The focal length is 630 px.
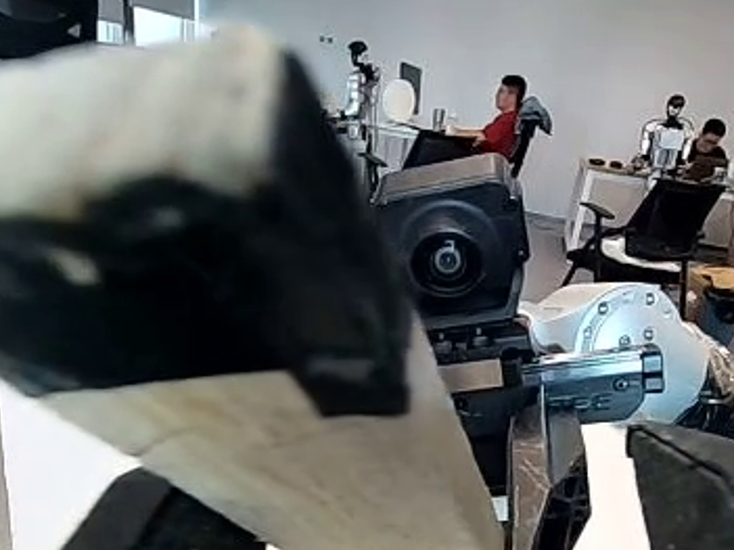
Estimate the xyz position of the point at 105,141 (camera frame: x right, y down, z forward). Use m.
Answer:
(-0.017, -0.008, 0.046)

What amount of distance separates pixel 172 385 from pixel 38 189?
0.062 ft

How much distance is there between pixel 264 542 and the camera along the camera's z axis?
0.284 feet

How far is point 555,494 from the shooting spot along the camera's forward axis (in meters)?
0.15

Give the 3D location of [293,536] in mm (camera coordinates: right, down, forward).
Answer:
(-10, 36, 84)

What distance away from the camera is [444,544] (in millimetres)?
94

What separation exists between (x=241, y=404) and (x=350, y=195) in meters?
0.02

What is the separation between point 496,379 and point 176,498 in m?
0.14

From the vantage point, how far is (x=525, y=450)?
0.17m

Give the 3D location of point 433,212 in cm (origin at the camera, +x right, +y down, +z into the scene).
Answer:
(2.1, -1.9, 20.2)

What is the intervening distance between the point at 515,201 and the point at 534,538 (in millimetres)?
107

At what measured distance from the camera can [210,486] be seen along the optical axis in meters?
0.07

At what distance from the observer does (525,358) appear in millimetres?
198

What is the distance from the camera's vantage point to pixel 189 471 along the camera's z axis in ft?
0.22

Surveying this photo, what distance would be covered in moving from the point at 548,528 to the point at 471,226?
98 millimetres

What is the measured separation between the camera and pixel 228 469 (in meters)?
0.07

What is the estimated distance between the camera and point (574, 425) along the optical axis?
0.618ft
